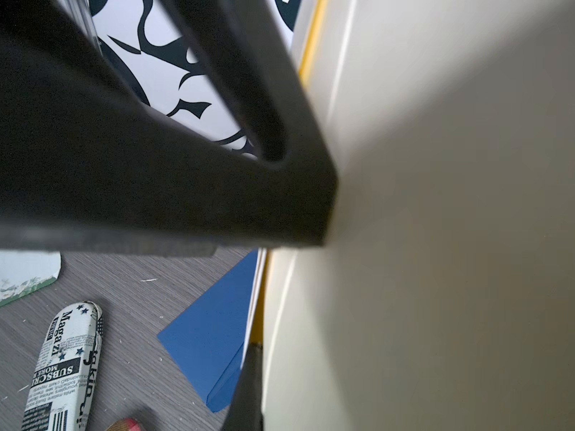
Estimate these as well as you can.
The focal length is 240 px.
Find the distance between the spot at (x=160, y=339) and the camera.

32.8 cm

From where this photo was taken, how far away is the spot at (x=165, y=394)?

29.7 cm

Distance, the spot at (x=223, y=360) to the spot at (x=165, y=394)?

7.9 cm

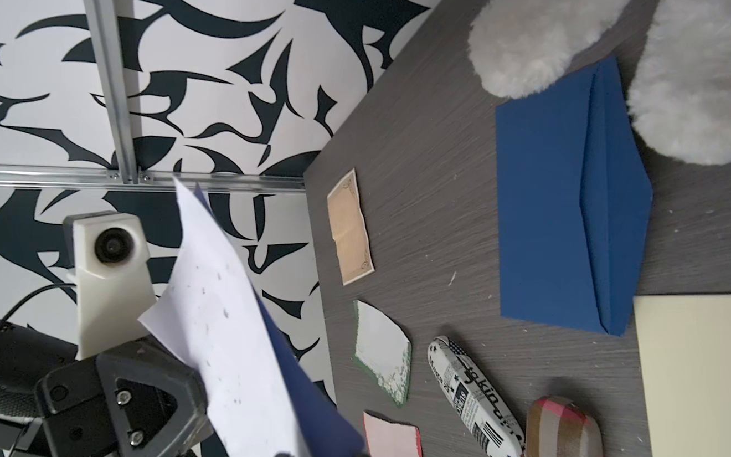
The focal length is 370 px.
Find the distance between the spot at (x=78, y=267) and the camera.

19.3 cm

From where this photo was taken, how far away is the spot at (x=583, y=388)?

36.0 cm

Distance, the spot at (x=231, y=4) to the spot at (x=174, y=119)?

26.1 cm

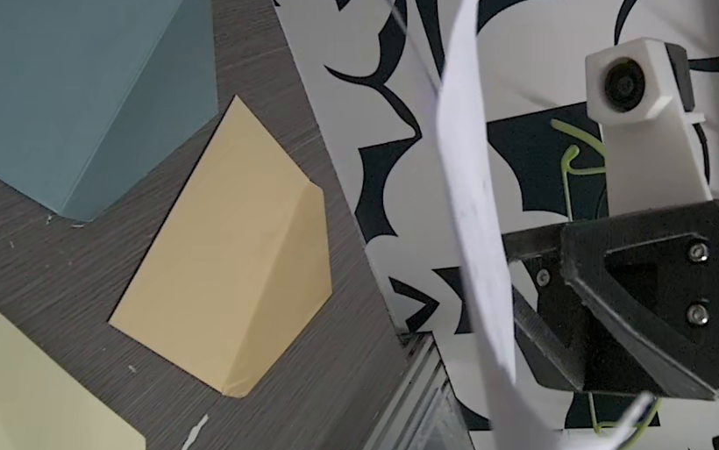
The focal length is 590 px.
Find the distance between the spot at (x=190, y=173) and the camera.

53.0 cm

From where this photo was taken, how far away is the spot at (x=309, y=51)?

71.4 cm

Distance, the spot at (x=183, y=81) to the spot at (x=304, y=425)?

30.9 cm

